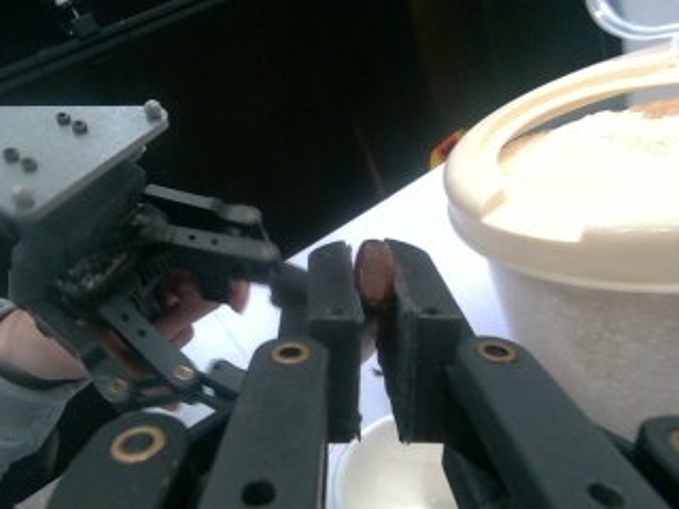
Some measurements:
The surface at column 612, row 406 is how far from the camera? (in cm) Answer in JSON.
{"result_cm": 19.8}

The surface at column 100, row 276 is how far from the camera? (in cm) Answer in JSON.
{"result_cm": 17.8}

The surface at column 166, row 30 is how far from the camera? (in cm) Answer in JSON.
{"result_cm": 100.1}

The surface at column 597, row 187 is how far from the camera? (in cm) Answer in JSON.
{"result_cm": 19.0}

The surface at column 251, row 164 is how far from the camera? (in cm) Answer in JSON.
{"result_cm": 119.9}

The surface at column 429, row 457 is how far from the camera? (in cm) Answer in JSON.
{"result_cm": 22.1}

